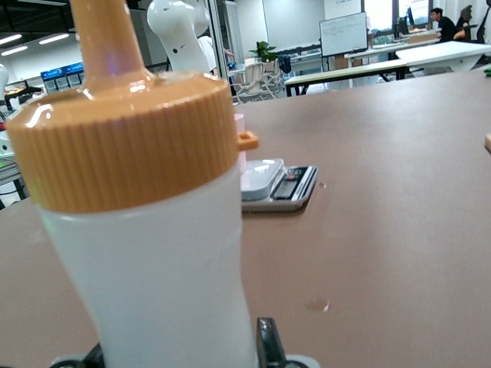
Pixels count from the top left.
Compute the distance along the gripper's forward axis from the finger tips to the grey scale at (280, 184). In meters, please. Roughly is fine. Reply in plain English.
To be level with the grey scale at (280, 184), the gripper must still advance 0.38 meters.
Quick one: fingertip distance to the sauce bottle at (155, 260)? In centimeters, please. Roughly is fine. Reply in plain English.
The distance from the fingertips to the sauce bottle at (155, 260) is 8 centimeters.
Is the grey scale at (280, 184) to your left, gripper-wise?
no
